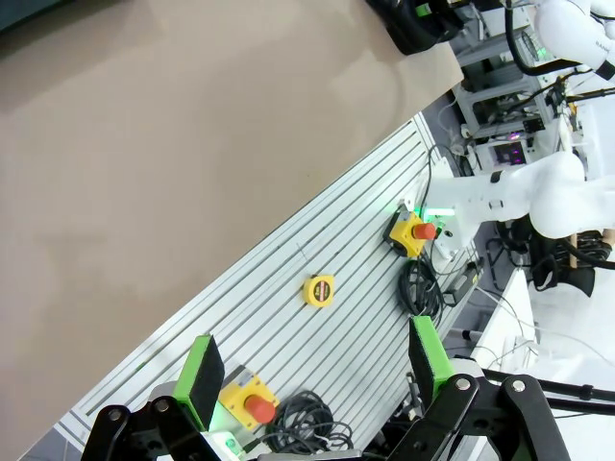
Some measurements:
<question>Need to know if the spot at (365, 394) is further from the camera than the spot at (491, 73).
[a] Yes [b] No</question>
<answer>[b]</answer>
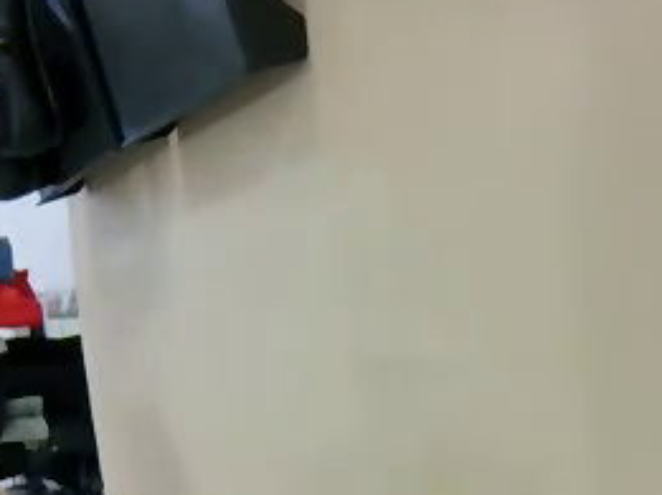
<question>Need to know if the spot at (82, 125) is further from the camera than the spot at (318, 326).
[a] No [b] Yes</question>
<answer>[b]</answer>
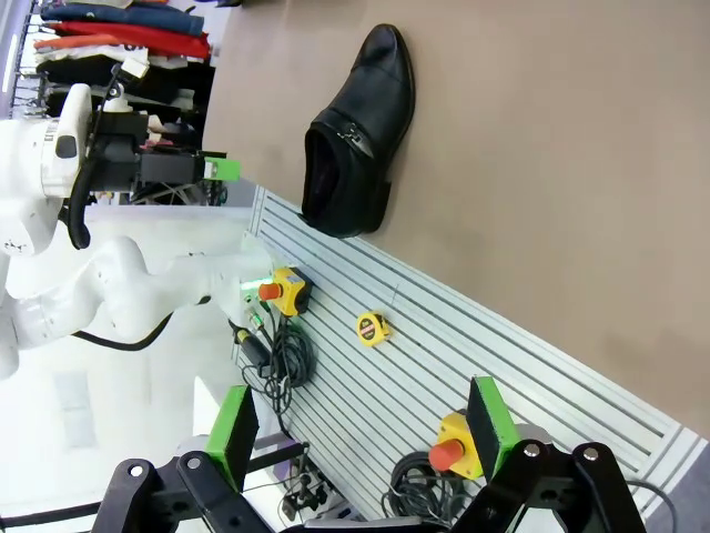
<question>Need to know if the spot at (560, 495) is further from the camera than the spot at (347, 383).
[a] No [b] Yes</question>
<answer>[a]</answer>
